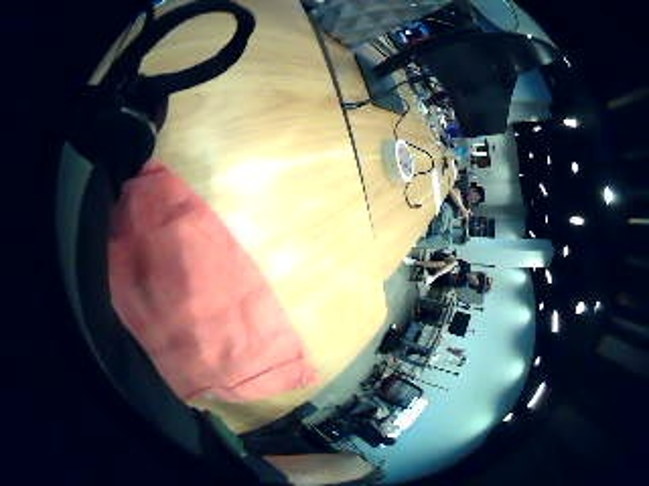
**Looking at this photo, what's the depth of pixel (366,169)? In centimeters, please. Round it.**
It's 37 cm away.

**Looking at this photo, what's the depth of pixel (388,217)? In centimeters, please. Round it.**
It's 43 cm away.

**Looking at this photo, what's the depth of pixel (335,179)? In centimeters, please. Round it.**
It's 25 cm away.

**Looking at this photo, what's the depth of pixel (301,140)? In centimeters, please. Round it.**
It's 21 cm away.

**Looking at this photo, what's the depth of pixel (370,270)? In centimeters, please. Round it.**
It's 31 cm away.

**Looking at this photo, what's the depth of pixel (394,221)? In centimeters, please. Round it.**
It's 44 cm away.

